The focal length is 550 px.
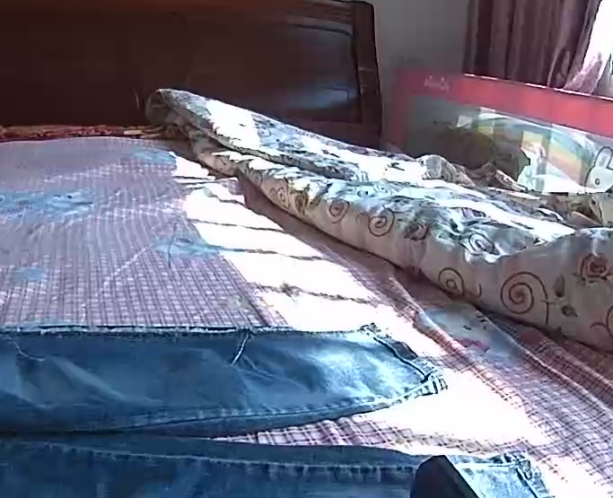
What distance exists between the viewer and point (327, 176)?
1198 millimetres

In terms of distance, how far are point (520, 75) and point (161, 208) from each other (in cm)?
186.1

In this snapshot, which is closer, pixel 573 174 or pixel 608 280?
pixel 608 280

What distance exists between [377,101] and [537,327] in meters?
1.73

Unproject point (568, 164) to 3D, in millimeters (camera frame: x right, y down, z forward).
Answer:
(738, -245, 1418)

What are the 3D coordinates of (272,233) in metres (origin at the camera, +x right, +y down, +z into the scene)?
(-0.059, -0.026, 0.965)

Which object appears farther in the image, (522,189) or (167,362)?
(522,189)

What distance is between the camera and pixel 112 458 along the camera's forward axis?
13.40 inches

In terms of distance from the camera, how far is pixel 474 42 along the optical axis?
8.148 ft

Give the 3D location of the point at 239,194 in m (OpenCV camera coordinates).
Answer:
(-0.141, -0.117, 1.178)

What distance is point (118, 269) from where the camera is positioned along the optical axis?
70.8 cm

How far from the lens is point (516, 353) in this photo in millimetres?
608

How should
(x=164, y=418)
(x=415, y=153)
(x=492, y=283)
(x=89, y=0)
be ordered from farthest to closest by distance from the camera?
(x=415, y=153)
(x=89, y=0)
(x=492, y=283)
(x=164, y=418)

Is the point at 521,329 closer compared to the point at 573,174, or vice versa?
the point at 521,329

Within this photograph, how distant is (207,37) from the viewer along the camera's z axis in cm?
196.7

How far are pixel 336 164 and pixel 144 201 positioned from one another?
1.428 ft

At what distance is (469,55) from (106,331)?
2465 millimetres

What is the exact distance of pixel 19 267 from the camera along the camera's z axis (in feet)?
2.17

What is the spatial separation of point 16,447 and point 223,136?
3.805 feet

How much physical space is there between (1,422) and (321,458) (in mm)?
232

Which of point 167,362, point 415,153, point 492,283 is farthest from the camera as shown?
point 415,153

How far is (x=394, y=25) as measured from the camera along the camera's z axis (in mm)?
2335

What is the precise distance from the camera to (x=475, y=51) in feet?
8.18
